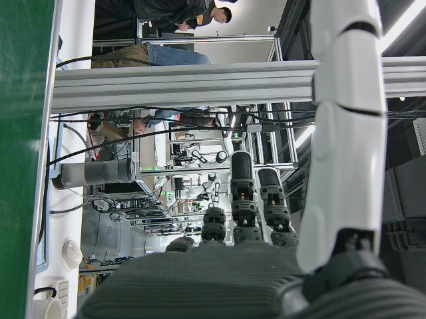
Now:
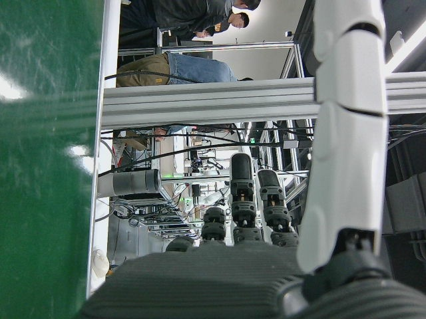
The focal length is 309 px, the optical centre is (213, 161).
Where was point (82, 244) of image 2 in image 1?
[26, 219]
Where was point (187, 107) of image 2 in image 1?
[149, 90]
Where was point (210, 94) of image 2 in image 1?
[172, 76]
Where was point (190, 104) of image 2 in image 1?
[152, 86]
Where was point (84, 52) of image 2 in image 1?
[29, 24]
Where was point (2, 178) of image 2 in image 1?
out of view
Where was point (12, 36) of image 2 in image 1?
out of view
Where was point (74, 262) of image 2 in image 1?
[14, 236]
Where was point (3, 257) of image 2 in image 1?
out of view
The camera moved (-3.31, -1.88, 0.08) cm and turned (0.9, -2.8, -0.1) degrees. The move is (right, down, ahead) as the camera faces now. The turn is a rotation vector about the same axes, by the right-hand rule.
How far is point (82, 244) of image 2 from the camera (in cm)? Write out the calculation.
Same point in image 1: (26, 219)
Lens distortion: small
Corrected for the turn = (26, 219) rotated by (-0.9, 2.8, 0.1) degrees = (45, 222)
Disparity in x = 45 − 82 = -37 px
Pixels from centre = 45 − 213 = -168 px
Depth = (focal length × move right − pixels from centre × move ahead) / disparity = (309 × (-3.31) − (-168) × 0.08) / (-37) = (-1022.79 − (-13.44)) / (-37) = -1009.35 / (-37) = 27.3 cm
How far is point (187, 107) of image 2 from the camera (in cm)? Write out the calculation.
Same point in image 1: (149, 90)
Lens distortion: small
Corrected for the turn = (149, 90) rotated by (-0.9, 2.8, 0.1) degrees = (165, 96)
Disparity in x = 165 − 187 = -22 px
Pixels from centre = 165 − 213 = -48 px
Depth = (focal length × move right − pixels from centre × move ahead) / disparity = (309 × (-3.31) − (-48) × 0.08) / (-22) = (-1022.79 − (-3.84)) / (-22) = -1018.95 / (-22) = 46.3 cm
